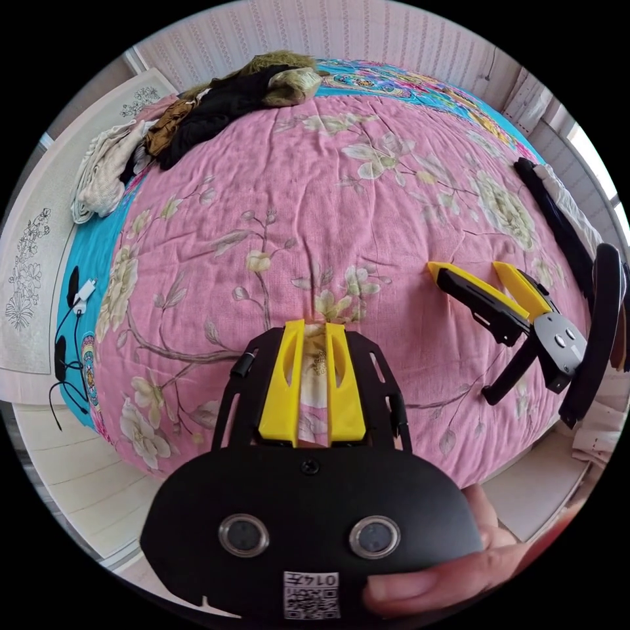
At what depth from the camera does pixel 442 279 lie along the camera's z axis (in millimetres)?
201

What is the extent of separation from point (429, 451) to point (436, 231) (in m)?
0.325

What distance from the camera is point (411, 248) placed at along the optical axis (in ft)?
0.751

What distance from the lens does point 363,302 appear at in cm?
21.2

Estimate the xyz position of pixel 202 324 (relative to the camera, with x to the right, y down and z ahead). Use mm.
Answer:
(-153, 5, 217)

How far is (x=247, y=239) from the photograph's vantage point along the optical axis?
23.5 centimetres

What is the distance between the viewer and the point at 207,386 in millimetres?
205

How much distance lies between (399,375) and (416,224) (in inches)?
8.81

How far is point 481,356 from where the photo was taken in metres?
0.198

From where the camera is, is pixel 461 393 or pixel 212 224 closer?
pixel 461 393

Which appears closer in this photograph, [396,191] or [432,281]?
[432,281]

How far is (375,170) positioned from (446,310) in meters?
0.265

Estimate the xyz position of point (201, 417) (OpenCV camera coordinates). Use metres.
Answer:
(-0.161, 0.134, 0.204)

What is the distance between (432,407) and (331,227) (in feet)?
0.891

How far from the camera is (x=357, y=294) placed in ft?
0.699

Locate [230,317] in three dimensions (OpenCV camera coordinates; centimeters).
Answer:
(-11.1, -0.4, 21.7)

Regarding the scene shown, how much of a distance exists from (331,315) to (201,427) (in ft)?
0.780

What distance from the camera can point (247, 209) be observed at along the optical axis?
0.245 metres

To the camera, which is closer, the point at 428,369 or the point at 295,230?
the point at 428,369

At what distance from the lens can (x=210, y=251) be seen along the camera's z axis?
239 millimetres

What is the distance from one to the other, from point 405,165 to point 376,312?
0.316 metres
